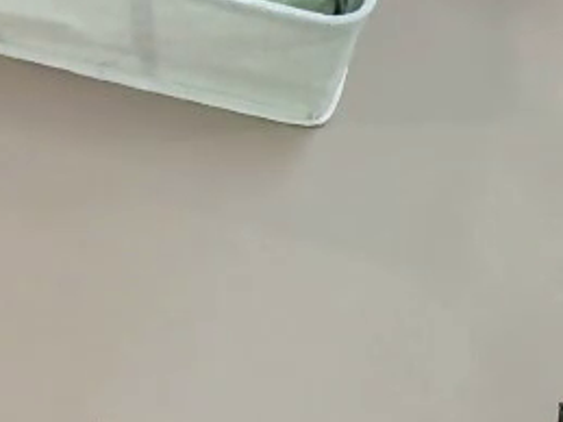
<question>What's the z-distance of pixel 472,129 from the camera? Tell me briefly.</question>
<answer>The camera sees pixel 472,129 at a depth of 60.7 centimeters.</answer>
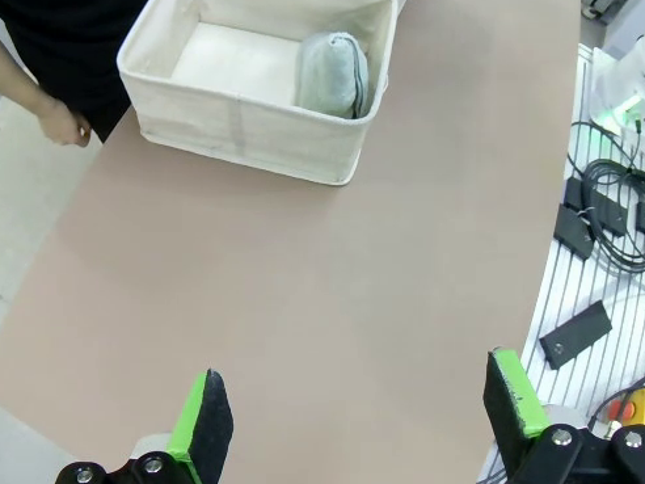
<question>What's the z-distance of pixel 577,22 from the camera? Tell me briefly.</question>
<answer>The camera sees pixel 577,22 at a depth of 76.4 centimeters.</answer>
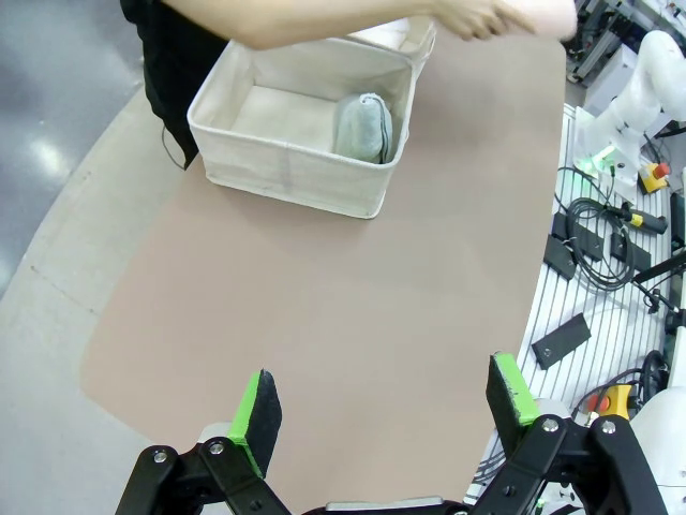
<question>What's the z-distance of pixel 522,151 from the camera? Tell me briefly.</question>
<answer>The camera sees pixel 522,151 at a depth of 66.7 centimeters.</answer>
